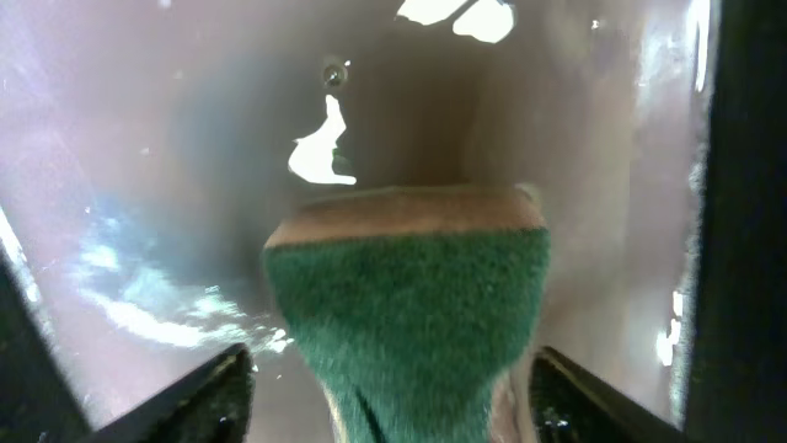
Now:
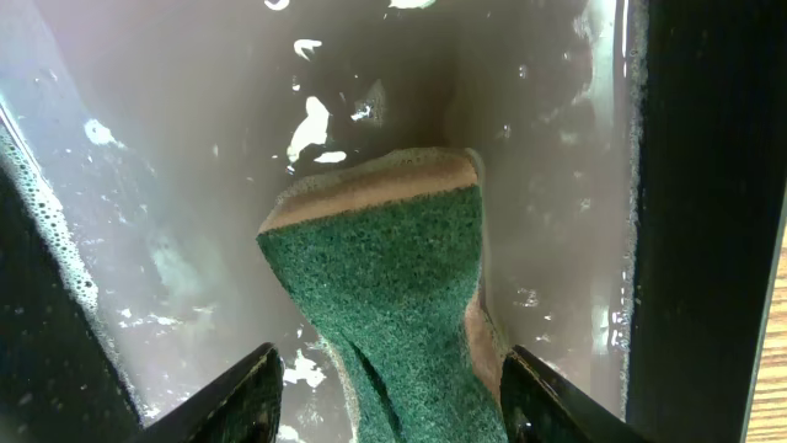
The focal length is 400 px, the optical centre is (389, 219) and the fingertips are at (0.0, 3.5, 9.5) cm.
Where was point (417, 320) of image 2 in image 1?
[448, 380]
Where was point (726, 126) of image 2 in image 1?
out of view
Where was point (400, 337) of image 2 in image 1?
[423, 396]
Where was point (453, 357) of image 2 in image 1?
[477, 428]
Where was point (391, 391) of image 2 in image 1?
out of view
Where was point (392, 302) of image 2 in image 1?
[423, 353]
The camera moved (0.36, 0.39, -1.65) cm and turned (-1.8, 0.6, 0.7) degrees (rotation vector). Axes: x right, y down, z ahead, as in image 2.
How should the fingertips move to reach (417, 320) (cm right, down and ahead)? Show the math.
Same point in image 1: (448, 380)
Lens distortion: small
With the camera's turn undone = (448, 380) rotated by (1.8, -0.6, -0.7) degrees = (445, 365)
Shift in y = 365 - 320 = 45 px
Pixels from centre = 365 - 219 = 146 px
Depth = (focal length * move down - pixels from centre * move ahead) / shift = (400 * 0.39 - 146 * (-1.65)) / 45 = (156 - (-240.9)) / 45 = 396.9 / 45 = 8.8 cm
Right of the camera = (x - centre x) * depth / focal length = (417 - 389) * 8.8 / 400 = 0.6 cm
Down from the camera = (y - centre y) * depth / focal length = (320 - 219) * 8.8 / 400 = 2.2 cm
From the fingertips = (right, down, depth) - fingertips = (0.6, 2.2, 8.8) - (0.0, 3.5, 9.5) = (0.6, -1.3, -0.7) cm
Would the fingertips close on that exact spot? maybe
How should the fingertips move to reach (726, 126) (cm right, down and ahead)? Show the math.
Same point in image 1: out of view, so can't triangulate
Depth ~ 8.2 cm
Right of the camera = (x - centre x) * depth / focal length = (726 - 389) * 8.2 / 400 = 6.9 cm
Down from the camera = (y - centre y) * depth / focal length = (126 - 219) * 8.2 / 400 = -1.9 cm
From the fingertips = (right, down, depth) - fingertips = (6.9, -1.9, 8.2) - (0.0, 3.5, 9.5) = (6.9, -5.4, -1.3) cm
Would the fingertips close on that exact spot? no
